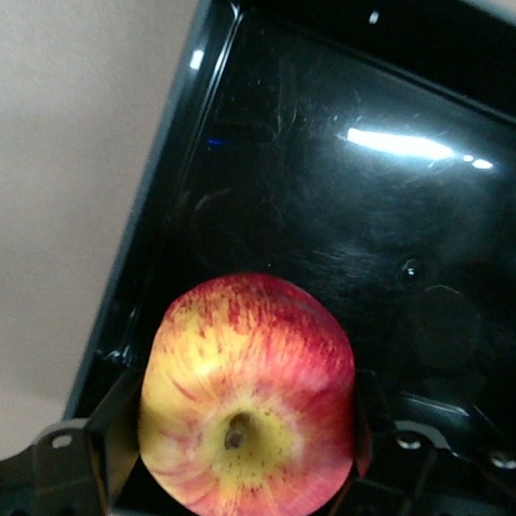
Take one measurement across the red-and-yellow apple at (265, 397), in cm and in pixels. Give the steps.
Actual span ≈ 6.0 cm
Edges: (141, 397), (352, 397)
Span in pixels = 352 − 141 = 211 px
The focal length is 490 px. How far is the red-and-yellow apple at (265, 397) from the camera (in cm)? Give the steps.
Depth = focal length × actual span / span in pixels = 490 × 6.0 / 211 = 13.9 cm
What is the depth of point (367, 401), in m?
0.14
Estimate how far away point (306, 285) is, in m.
0.30
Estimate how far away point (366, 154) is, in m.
0.28
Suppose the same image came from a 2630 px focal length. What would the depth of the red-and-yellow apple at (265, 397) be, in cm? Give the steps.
Depth = focal length × actual span / span in pixels = 2630 × 6.0 / 211 = 74.8 cm
